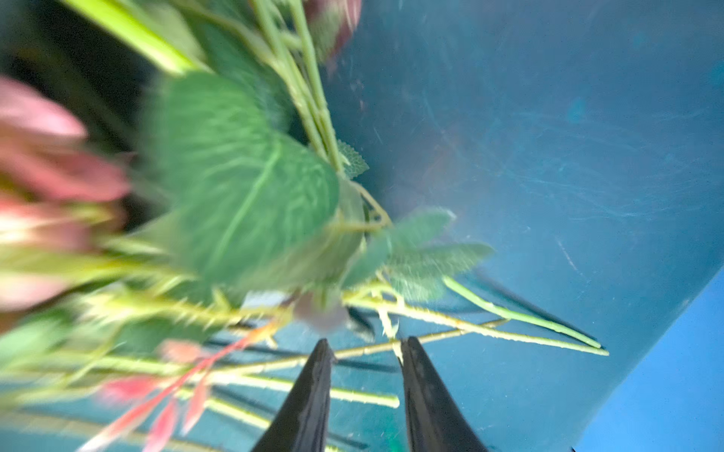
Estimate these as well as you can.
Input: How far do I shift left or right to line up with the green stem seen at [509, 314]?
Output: right: 120 mm
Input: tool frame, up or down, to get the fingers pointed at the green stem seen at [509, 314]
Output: down
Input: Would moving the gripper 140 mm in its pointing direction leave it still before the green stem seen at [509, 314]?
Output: no
